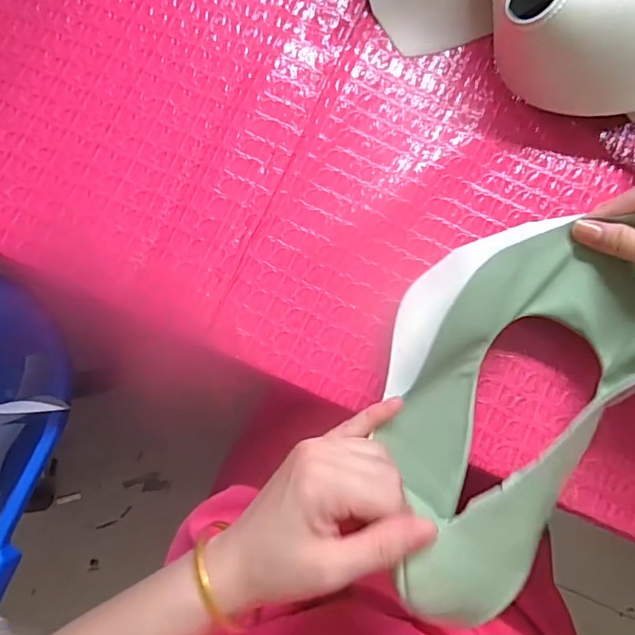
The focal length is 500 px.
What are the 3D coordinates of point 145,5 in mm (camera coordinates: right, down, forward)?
(-131, -238, 363)

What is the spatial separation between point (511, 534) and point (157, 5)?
42.7 centimetres

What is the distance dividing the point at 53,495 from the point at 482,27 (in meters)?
1.182

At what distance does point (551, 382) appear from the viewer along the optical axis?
1.071ft

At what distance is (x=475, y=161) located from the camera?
1.124 feet

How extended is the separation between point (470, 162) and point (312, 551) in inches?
10.44

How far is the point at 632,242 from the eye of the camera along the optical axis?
0.273 metres

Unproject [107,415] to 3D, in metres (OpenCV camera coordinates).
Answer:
(-0.467, 0.213, 1.137)

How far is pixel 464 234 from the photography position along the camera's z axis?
33.9cm

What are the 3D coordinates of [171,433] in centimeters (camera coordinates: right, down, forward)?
(-32.2, 25.3, 113.5)

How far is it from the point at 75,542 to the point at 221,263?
1.010 metres

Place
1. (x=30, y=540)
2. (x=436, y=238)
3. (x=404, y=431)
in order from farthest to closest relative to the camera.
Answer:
(x=30, y=540)
(x=436, y=238)
(x=404, y=431)

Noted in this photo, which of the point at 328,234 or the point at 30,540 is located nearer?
the point at 328,234

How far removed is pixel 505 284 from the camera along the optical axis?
28.9cm

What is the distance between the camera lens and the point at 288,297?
338 millimetres

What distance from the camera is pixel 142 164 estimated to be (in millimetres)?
350

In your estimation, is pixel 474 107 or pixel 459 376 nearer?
pixel 459 376

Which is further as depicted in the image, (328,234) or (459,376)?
(328,234)

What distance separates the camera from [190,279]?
33.7 centimetres

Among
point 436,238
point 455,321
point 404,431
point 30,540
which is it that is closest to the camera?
point 455,321

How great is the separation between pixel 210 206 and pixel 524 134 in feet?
0.753

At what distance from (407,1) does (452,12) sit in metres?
0.033

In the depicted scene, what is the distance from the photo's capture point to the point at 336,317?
1.100ft
